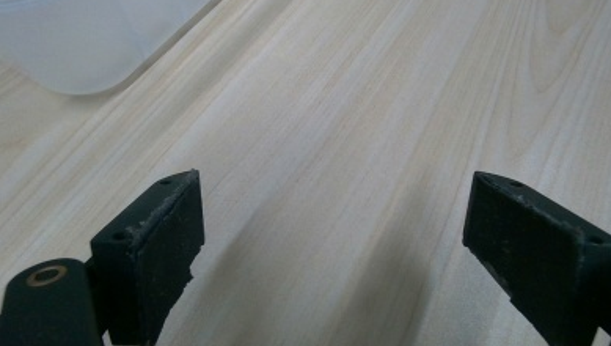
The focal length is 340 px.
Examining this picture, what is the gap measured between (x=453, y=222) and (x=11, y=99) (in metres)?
0.184

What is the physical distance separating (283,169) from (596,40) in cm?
16.9

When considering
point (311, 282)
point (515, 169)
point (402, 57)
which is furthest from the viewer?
point (402, 57)

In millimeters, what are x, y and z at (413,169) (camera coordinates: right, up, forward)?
(42, 2, 133)

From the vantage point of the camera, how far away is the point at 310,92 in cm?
14.8

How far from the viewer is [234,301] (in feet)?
0.362

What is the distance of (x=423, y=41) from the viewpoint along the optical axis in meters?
0.163

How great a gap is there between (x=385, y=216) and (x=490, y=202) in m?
0.044

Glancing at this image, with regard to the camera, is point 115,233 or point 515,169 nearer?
point 115,233

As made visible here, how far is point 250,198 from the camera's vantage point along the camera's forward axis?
12.6 centimetres

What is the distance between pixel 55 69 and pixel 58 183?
0.135ft

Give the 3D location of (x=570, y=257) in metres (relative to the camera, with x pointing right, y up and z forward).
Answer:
(0.050, -0.016, 0.064)

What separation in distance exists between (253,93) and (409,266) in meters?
0.093

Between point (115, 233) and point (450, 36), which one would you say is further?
point (450, 36)

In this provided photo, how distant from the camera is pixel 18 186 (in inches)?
4.92

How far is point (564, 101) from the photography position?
0.490ft

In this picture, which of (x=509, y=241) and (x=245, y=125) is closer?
(x=509, y=241)

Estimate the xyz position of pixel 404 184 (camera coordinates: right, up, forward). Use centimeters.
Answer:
(3.8, -0.4, 13.0)

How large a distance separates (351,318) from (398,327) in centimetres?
1.5

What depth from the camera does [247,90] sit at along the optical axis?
0.484 feet

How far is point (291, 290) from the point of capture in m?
0.112

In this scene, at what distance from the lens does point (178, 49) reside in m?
0.157

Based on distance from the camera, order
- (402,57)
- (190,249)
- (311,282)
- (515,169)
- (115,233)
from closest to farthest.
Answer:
(115,233) < (190,249) < (311,282) < (515,169) < (402,57)
